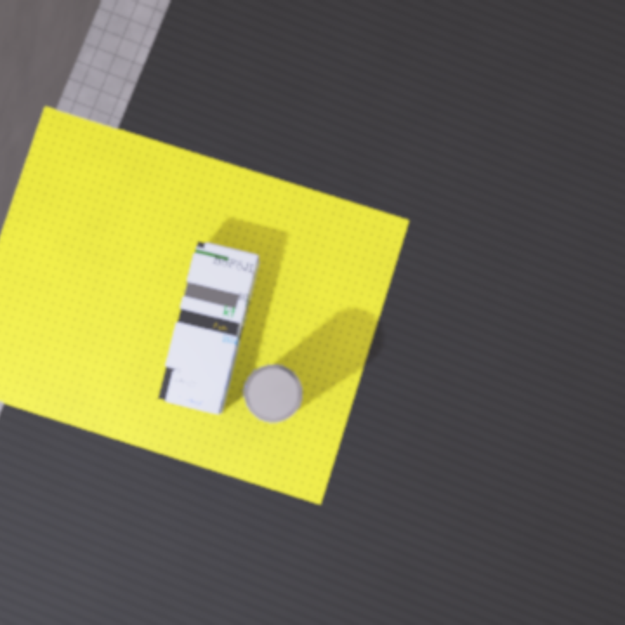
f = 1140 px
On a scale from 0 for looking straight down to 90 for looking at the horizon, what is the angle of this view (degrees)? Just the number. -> 5
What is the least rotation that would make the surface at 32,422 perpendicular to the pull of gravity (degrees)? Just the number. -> 0
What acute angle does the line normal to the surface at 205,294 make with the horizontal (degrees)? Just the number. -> 90
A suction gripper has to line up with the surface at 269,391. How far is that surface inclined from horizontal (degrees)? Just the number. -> 0
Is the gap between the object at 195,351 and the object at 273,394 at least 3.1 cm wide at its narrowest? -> No.
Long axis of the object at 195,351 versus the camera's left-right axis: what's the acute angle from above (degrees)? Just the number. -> 76
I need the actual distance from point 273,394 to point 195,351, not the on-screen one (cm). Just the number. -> 11.8
